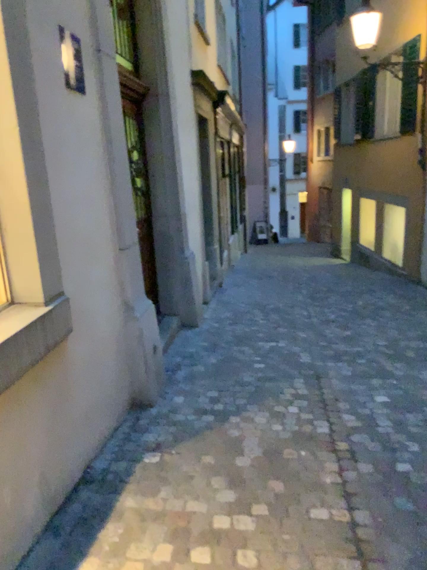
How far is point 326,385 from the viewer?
3.52 m

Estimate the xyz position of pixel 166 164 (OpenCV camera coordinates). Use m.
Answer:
(-0.46, -1.15, 4.75)

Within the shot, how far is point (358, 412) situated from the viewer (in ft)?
10.0

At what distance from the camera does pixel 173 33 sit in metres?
4.57

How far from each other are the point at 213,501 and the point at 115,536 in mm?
464

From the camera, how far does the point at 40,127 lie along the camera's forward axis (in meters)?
1.98

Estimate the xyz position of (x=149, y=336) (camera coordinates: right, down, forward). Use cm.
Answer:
(-45, 40, 330)

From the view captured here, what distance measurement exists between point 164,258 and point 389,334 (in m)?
2.46

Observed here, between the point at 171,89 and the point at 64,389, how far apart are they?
3.44 meters

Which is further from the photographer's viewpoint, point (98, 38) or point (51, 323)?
point (98, 38)

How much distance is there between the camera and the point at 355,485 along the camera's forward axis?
88.9 inches

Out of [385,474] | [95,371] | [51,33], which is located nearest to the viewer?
[51,33]

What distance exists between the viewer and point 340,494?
7.19ft

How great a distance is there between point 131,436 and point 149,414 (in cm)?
31

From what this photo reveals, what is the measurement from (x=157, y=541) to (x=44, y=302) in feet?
3.59

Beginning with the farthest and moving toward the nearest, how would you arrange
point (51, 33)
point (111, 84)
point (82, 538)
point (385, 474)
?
1. point (111, 84)
2. point (385, 474)
3. point (51, 33)
4. point (82, 538)

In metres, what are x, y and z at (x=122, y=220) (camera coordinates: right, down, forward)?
(-0.59, -0.38, 3.05)

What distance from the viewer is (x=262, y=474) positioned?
7.73ft

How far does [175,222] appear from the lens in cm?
487

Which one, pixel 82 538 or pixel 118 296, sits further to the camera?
pixel 118 296

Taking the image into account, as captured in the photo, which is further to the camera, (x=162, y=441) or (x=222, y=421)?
(x=222, y=421)

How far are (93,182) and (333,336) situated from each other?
10.1 feet

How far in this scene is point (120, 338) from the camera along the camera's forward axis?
9.94ft
